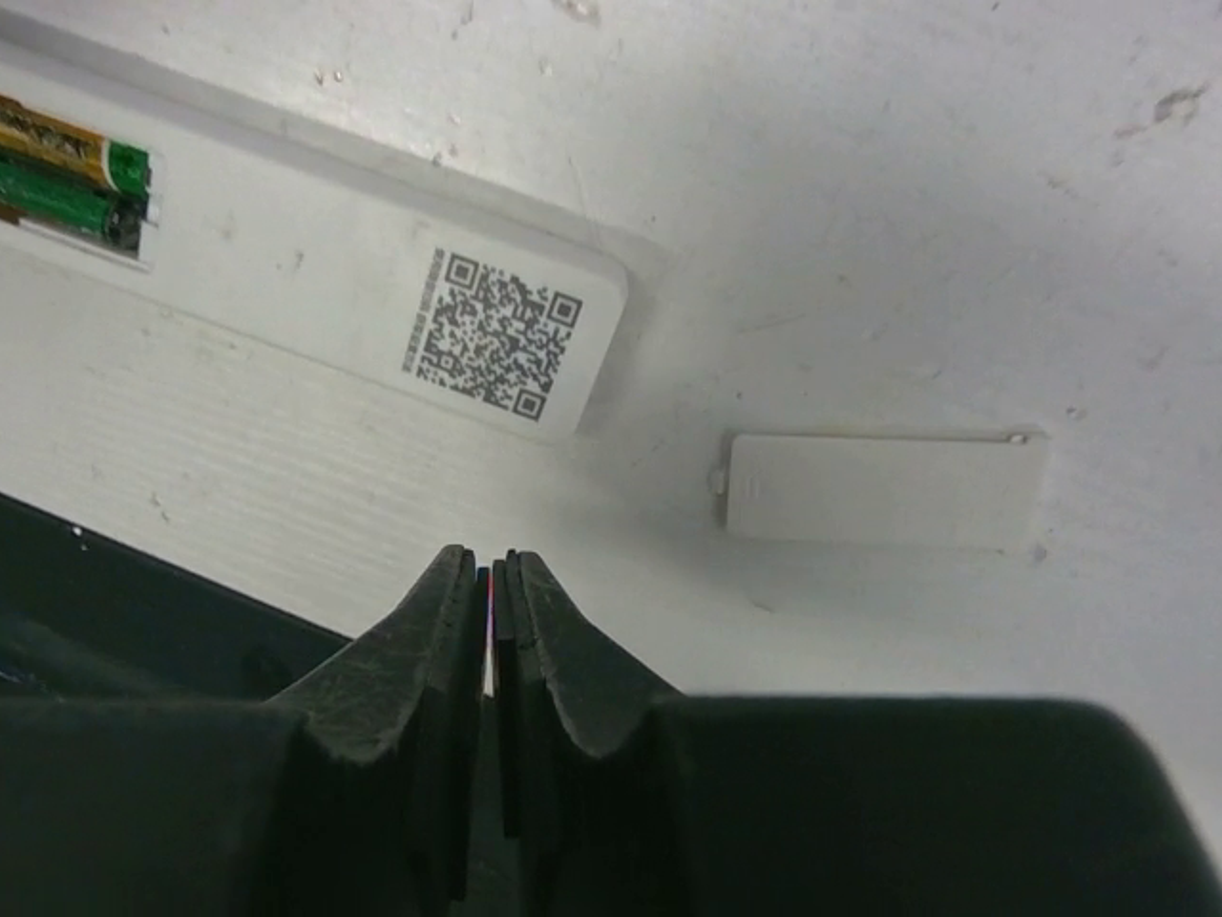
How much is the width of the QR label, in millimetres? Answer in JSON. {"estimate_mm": 28}
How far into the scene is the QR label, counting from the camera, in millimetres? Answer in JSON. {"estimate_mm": 153}
